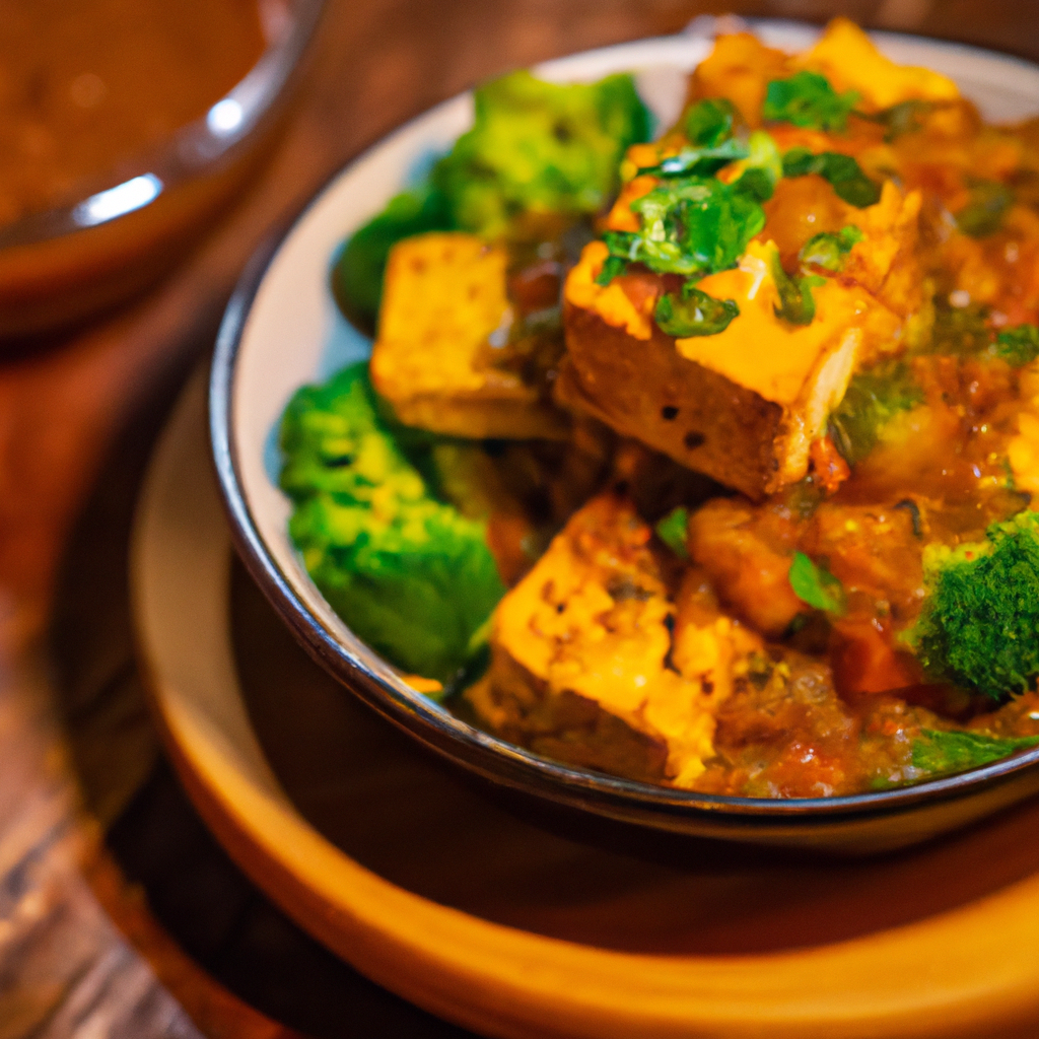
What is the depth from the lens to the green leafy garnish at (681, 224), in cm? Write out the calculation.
Opposite edges: (605, 234), (764, 222)
True size parallel to the image plane: about 2.2 cm
Size in the image = sqrt((764 - 605)^2 + (234 - 222)^2) = 159 px
Focal length: about 2930 px
Distance from the camera = focal length * true size / size in the image = 2930 * 2.2 / 159 = 40.5 cm
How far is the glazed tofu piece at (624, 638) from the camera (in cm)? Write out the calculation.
Opposite edges: (615, 494), (502, 733)
True size parallel to the image plane: about 3.7 cm
Size in the image = sqrt((615 - 502)^2 + (733 - 494)^2) = 264 px
Distance from the camera = focal length * true size / size in the image = 2930 * 3.7 / 264 = 41.1 cm
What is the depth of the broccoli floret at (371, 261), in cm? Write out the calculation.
Opposite edges: (435, 186), (343, 313)
True size parallel to the image plane: about 2.4 cm
Size in the image = sqrt((435 - 343)^2 + (313 - 186)^2) = 157 px
Distance from the camera = focal length * true size / size in the image = 2930 * 2.4 / 157 = 44.8 cm
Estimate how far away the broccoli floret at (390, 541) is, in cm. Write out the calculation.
Opposite edges: (290, 404), (470, 658)
True size parallel to the image plane: about 4.5 cm
Size in the image = sqrt((470 - 290)^2 + (658 - 404)^2) = 311 px
Distance from the camera = focal length * true size / size in the image = 2930 * 4.5 / 311 = 42.4 cm
